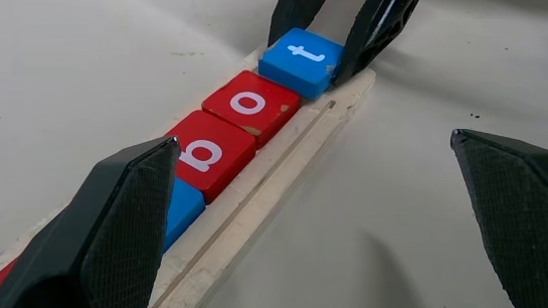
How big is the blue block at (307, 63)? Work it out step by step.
True span ≈ 3.1 cm
Edges: (272, 46), (331, 75)
Span in pixels = √((331 - 272)² + (75 - 46)²) = 66 px
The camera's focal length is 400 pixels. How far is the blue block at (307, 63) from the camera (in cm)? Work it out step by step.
Depth = focal length × true span / span in pixels = 400 × 3.1 / 66 = 18.8 cm
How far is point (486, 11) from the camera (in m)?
0.255
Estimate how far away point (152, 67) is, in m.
0.205
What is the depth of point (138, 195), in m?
0.075
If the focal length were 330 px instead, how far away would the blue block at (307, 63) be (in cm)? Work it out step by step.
Depth = focal length × true span / span in pixels = 330 × 3.1 / 66 = 15.5 cm
